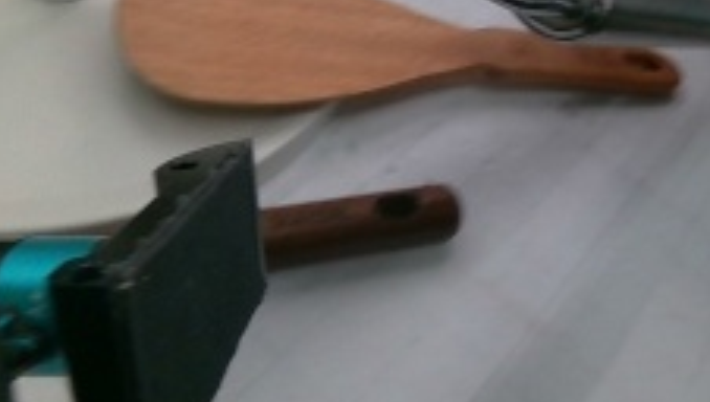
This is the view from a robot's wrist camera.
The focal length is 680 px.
I'd like the distance from the camera to the dark wooden handle @ (359, 221). Reply in plain English. Answer: The distance from the camera to the dark wooden handle @ (359, 221) comes out to 204 mm.
I'd like the distance from the camera to the wooden rice paddle @ (290, 29). Reply in plain English. Answer: The distance from the camera to the wooden rice paddle @ (290, 29) comes out to 242 mm.
I'd like the distance from the camera to the spot at (425, 233). Reply in plain English. Answer: The distance from the camera to the spot at (425, 233) comes out to 211 mm.
I'd like the distance from the camera to the spot at (337, 7). Reply in plain English. Answer: The distance from the camera to the spot at (337, 7) comes out to 254 mm.
I'd like the distance from the camera to the spot at (494, 287). Reply in plain English. Answer: The distance from the camera to the spot at (494, 287) comes out to 215 mm.
I'd like the distance from the camera to the spot at (230, 400). Reply in plain English. Answer: The distance from the camera to the spot at (230, 400) comes out to 187 mm.
Tell me the distance from the viewpoint to the spot at (365, 400). Reply in plain English. Answer: The distance from the camera to the spot at (365, 400) is 190 mm.
The spot at (61, 328) vs the spot at (670, 139): is the first one nearer the camera? Answer: yes
